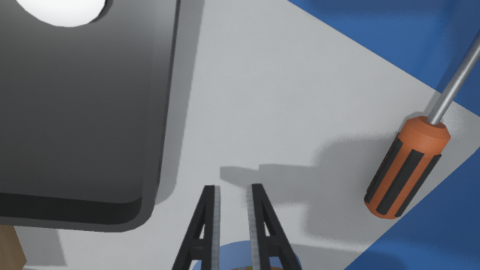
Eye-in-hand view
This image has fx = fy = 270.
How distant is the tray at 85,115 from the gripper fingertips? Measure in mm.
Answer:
approximately 61 mm
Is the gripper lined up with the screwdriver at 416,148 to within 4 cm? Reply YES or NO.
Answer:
NO
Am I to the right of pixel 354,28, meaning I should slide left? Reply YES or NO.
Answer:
NO
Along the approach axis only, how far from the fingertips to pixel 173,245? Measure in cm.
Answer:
approximately 1.0 cm
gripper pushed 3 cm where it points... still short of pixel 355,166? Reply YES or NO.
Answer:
NO
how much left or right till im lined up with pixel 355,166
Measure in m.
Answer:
right by 0.057 m
